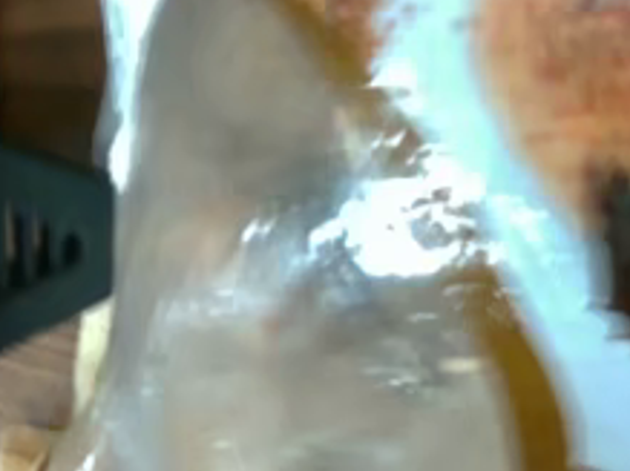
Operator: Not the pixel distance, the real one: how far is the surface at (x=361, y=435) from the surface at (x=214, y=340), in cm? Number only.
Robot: 2.1
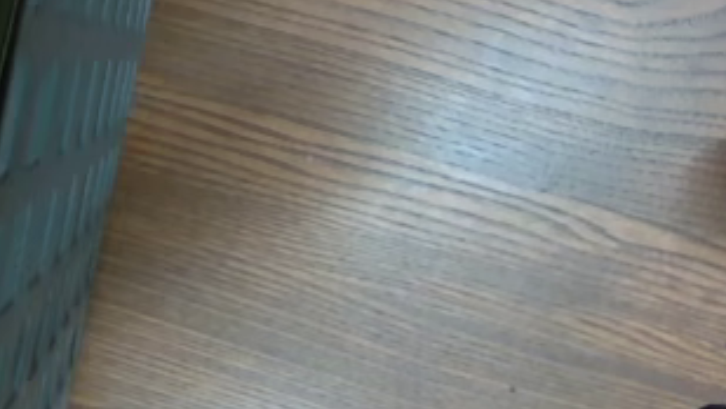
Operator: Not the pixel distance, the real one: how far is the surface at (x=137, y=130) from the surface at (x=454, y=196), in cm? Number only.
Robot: 15.8
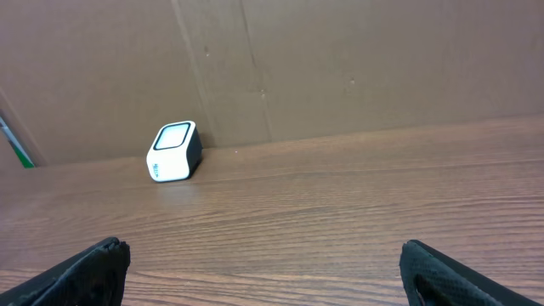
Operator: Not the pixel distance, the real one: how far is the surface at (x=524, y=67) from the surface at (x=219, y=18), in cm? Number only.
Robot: 57.5
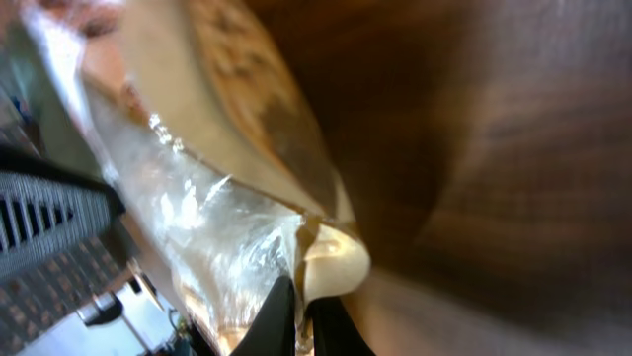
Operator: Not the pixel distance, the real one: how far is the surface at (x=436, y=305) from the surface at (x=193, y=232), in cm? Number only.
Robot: 7.9
